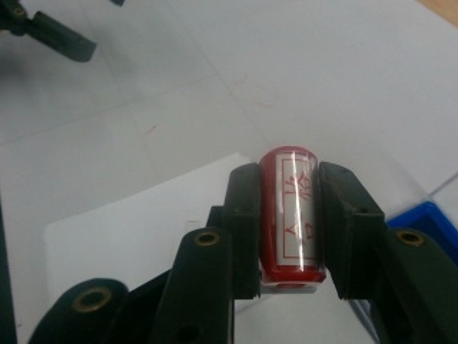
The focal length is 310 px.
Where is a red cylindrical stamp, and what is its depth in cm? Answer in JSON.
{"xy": [289, 252], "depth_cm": 9.0}
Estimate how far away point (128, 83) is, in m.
0.296
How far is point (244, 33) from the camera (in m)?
0.347
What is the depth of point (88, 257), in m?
0.201
